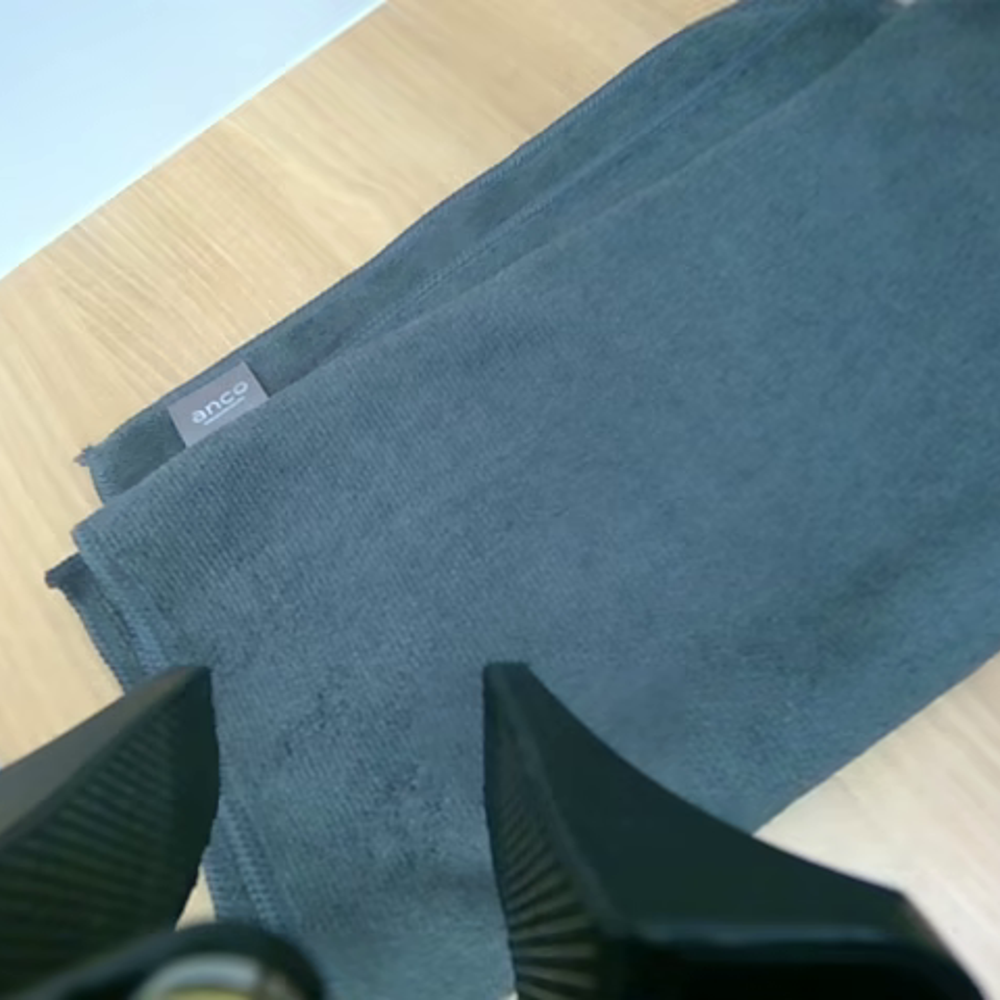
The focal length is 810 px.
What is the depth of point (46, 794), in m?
0.076
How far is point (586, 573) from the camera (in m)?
0.221
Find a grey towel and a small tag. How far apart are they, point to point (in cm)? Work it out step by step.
Grey towel: pixel (732, 463), depth ≈ 22.7 cm
Small tag: pixel (236, 394), depth ≈ 27.0 cm
Gap in the image plane ≈ 15.1 cm
Depth gap = 27.0 - 22.7 = 4.3 cm
Distance = √(gap in the image plane² + depth gap²) = √(15.1² + 4.3²) = 15.7 cm
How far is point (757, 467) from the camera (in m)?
0.225
